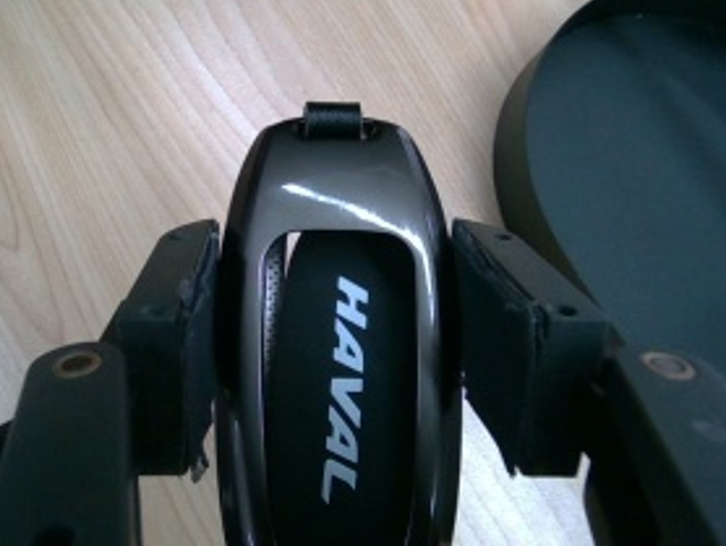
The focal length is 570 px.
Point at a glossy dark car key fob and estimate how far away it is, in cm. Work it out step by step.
Pixel: (338, 395)
Edges: (218, 323), (442, 323)
Size in the image = 442 − 218 = 224 px
Actual size ≈ 3.5 cm
Depth = focal length × actual size ÷ size in the image = 570 × 3.5 ÷ 224 = 8.9 cm
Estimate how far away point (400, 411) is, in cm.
8.4
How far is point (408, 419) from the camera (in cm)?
8.4
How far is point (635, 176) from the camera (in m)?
0.23
